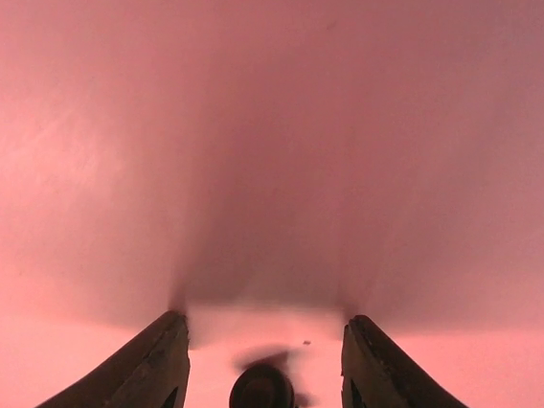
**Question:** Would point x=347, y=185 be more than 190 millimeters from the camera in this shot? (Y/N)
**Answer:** N

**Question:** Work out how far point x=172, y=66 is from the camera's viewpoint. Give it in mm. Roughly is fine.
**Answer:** 63 millimeters from the camera.

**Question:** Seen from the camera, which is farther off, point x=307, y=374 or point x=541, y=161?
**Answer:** Looks like point x=307, y=374.

